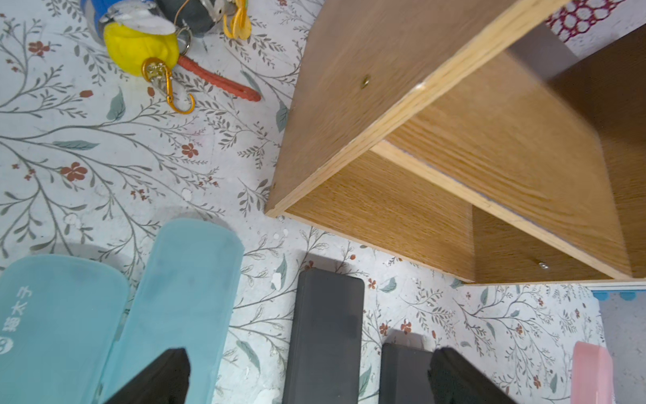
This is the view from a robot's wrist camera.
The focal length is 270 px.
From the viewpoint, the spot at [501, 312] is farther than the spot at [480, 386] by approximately 34.0 centimeters.
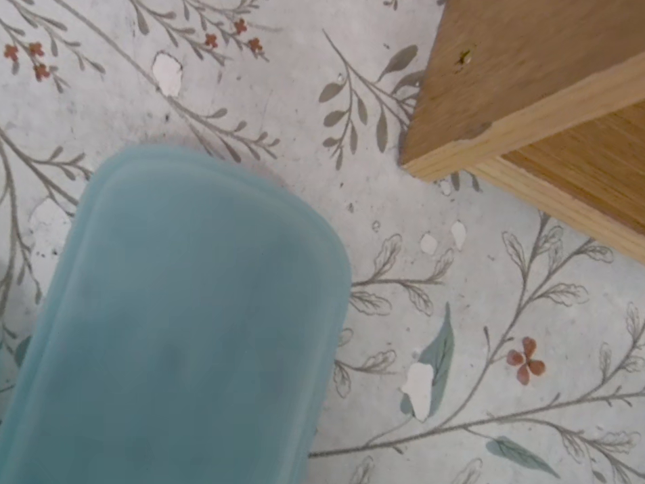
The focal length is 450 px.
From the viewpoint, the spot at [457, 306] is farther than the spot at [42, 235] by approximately 5.6 centimeters.
